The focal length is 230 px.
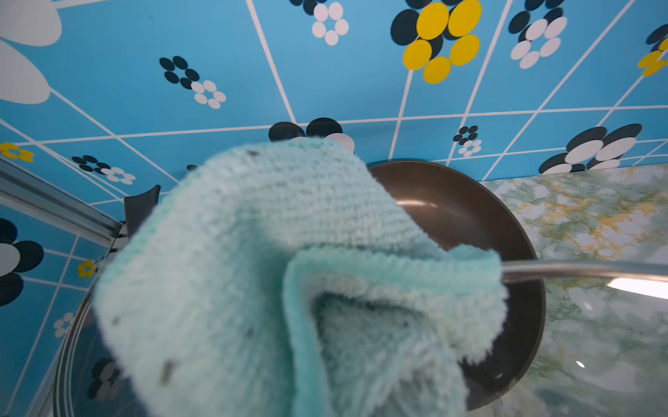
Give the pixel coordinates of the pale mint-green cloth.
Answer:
[271, 253]

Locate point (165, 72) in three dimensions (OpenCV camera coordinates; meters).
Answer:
(-0.210, -0.135, 0.271)

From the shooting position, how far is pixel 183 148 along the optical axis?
1.188ft

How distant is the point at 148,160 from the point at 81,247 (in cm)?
24.4

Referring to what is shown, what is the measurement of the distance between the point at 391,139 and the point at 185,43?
0.285 meters

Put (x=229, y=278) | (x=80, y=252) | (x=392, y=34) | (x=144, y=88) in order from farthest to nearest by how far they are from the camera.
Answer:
(x=80, y=252), (x=144, y=88), (x=392, y=34), (x=229, y=278)

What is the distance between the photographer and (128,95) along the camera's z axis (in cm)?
29.0

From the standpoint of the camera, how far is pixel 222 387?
0.051 m

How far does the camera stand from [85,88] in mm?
280

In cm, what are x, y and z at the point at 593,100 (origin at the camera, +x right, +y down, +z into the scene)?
(35.7, -12.9, 33.4)

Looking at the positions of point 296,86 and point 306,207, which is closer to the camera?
point 306,207

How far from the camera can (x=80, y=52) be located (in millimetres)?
249

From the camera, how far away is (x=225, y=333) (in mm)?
53

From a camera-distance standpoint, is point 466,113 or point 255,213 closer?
point 255,213

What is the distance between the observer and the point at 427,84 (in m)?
0.303

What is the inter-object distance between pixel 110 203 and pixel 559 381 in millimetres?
787

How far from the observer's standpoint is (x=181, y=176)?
0.411 metres

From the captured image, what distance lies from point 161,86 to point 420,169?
37.9 centimetres
